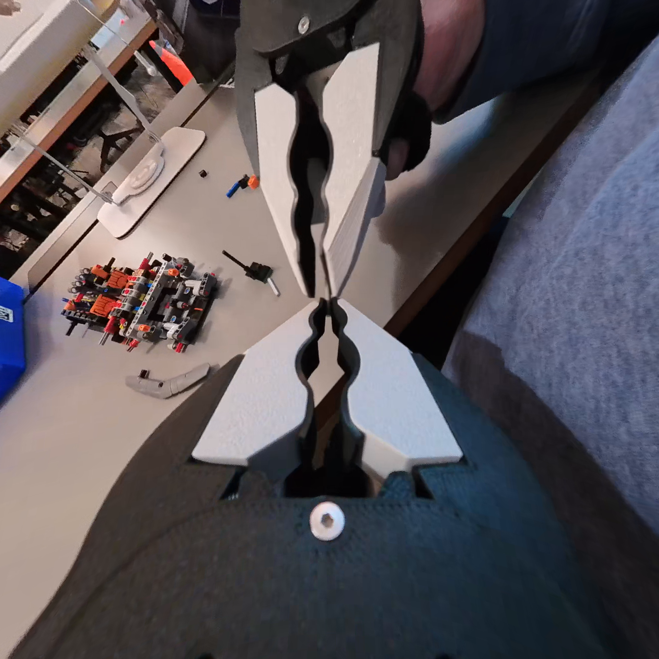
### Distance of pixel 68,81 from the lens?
~96.4 in

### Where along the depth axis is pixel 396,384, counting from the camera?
~3.3 in

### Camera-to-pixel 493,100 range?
~9.0 in

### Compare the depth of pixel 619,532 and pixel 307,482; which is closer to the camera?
Pixel 619,532

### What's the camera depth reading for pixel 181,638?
~1.5 in

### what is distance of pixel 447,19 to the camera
~5.4 in

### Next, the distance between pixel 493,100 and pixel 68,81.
~152.3 in

